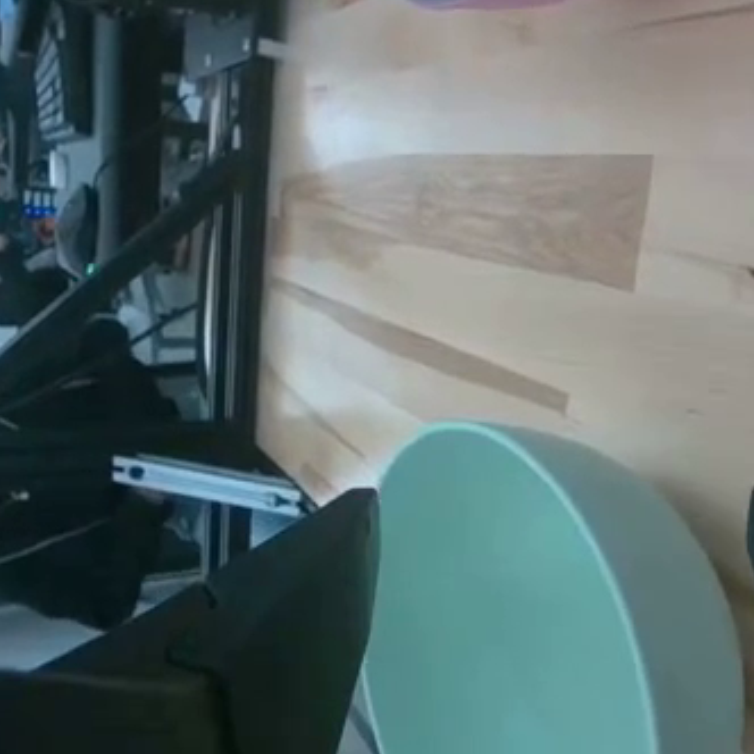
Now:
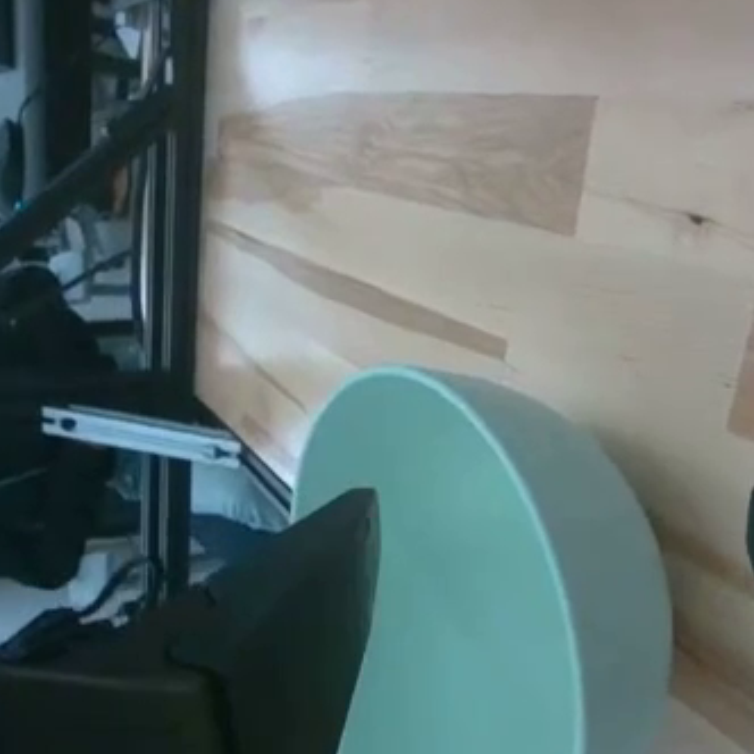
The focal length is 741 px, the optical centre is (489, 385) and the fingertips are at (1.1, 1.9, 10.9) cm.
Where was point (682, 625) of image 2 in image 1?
[753, 682]
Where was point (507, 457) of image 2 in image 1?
[574, 507]
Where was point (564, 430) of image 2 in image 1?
[632, 484]
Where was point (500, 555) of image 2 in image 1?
[566, 608]
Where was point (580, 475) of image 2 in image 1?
[650, 530]
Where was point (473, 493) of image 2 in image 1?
[540, 542]
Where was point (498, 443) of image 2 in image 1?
[564, 494]
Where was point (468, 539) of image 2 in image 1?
[534, 591]
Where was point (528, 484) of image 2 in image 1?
[594, 533]
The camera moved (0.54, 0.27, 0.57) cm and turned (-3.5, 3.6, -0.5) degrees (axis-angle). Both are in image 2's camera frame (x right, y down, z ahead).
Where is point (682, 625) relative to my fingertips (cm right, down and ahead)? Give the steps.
In image 1: (753, 682)
Lens distortion: small, but the shift is too small to rely on once the turn is undone
Estimated depth ≈ 22.5 cm
Right of the camera = (x − centre x) × depth / focal length = (682 − 489) × 22.5 / 741 = 5.9 cm
Down from the camera = (y − centre y) × depth / focal length = (625 − 385) × 22.5 / 741 = 7.3 cm
From the fingertips = (right, down, depth) − fingertips = (5.9, 7.3, 22.5) − (1.1, 1.9, 10.9) = (4.8, 5.4, 11.6) cm
If I closed now, would that point be between the fingertips? no
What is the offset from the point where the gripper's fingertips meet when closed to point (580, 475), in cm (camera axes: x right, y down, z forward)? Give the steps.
In image 1: (650, 530)
Lens distortion: small
Corrected for the turn = (650, 530) rotated by (3.5, -3.6, 0.5) degrees = (599, 483)
Shift in x = 599 − 580 = 19 px
Pixels from centre = 599 − 489 = 110 px
Depth = (focal length × move right − pixels from centre × move ahead) / shift = (741 × 0.54 − 110 × 0.57) / 19 = (400.14 − 62.7) / 19 = 337.44 / 19 = 17.8 cm
Right of the camera = (x − centre x) × depth / focal length = (580 − 489) × 17.8 / 741 = 2.2 cm
Down from the camera = (y − centre y) × depth / focal length = (475 − 385) × 17.8 / 741 = 2.2 cm
From the fingertips = (right, down, depth) − fingertips = (2.2, 2.2, 17.8) − (1.1, 1.9, 10.9) = (1.1, 0.3, 6.9) cm
If I closed now, would that point be between the fingertips? no
